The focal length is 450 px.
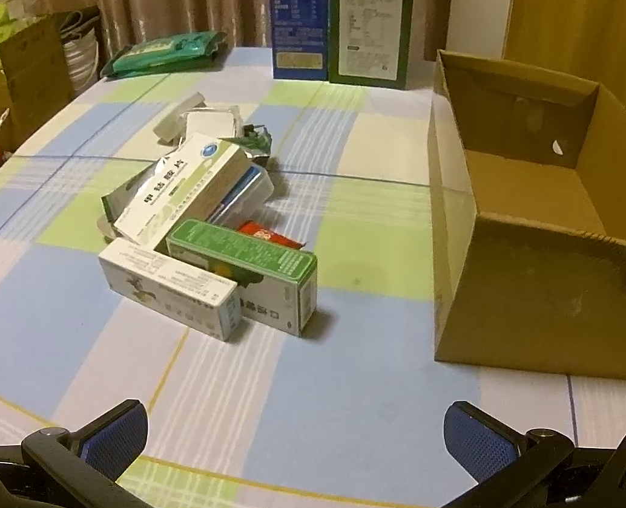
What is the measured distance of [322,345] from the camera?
1.068 feet

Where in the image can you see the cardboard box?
[569, 265]

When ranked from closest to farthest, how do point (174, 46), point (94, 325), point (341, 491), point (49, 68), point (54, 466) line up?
point (54, 466), point (341, 491), point (94, 325), point (174, 46), point (49, 68)

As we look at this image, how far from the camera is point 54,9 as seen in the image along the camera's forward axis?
156.4 cm

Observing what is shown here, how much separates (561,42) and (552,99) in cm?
38.9

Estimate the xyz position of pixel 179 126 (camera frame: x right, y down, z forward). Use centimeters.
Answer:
(-16.3, -16.1, 53.0)

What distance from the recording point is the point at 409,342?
327 millimetres

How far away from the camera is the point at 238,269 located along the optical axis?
31.2 cm

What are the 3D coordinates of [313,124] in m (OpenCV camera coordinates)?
(0.001, -0.174, 0.591)

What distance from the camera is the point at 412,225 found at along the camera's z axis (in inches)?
17.13

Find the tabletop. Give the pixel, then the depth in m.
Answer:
(333,422), 0.278 m

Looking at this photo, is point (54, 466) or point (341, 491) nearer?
point (54, 466)

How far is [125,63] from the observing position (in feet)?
2.439

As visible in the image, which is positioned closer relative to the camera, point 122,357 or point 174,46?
point 122,357

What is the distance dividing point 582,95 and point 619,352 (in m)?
0.336

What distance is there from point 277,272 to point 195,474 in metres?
0.142

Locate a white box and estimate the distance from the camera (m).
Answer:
(171, 289), 0.319 m

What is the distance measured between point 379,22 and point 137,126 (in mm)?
388

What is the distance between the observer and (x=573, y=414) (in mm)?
274

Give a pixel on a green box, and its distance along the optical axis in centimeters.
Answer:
(249, 265), 30.7 centimeters

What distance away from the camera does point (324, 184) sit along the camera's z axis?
486mm
